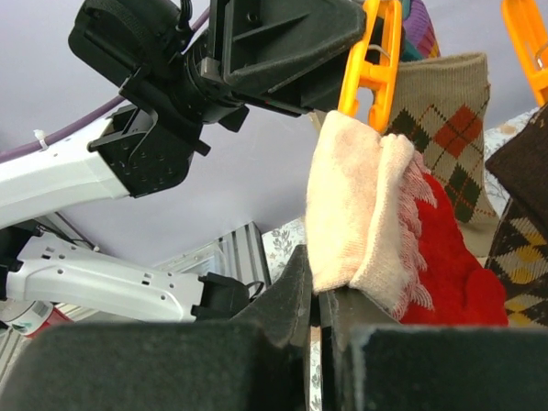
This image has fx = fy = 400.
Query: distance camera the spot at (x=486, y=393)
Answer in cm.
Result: 2.9 centimetres
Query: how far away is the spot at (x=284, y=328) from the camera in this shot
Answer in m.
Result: 0.074 metres
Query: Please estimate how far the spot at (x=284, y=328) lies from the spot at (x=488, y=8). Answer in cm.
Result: 76.5 centimetres
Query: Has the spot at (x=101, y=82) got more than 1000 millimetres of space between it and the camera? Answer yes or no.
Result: No
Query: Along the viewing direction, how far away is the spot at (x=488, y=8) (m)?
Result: 0.640 metres
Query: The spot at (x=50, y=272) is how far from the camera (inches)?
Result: 17.7 inches
